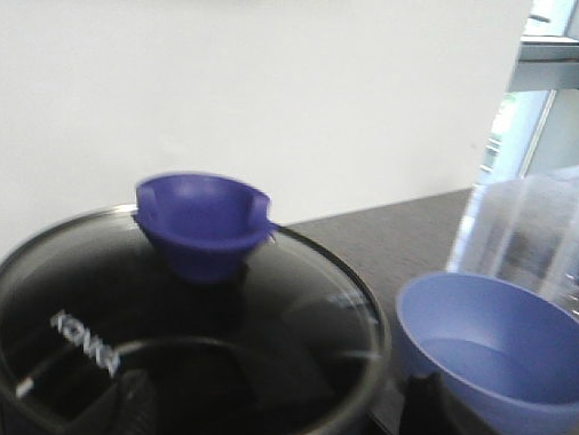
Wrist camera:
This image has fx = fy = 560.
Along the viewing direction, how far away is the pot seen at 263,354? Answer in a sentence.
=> Seen from the camera, the pot seen at 263,354 lies at a depth of 21.7 cm.
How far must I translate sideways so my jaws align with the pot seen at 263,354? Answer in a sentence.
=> The left/right gap between the gripper fingers and the pot seen at 263,354 measures 0.6 cm left.
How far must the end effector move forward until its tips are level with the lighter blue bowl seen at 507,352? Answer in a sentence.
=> The approach depth from the fingertips to the lighter blue bowl seen at 507,352 is about 30.3 cm.
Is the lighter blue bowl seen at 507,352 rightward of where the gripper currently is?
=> Yep.
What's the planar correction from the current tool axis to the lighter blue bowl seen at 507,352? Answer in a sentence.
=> The alignment correction needed for the lighter blue bowl seen at 507,352 in gripper coordinates is 18.6 cm right and 16.5 cm down.
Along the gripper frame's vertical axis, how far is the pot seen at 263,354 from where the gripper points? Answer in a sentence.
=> The up/down offset of the pot seen at 263,354 from the tool axis, in the gripper's frame, is 4.1 cm down.
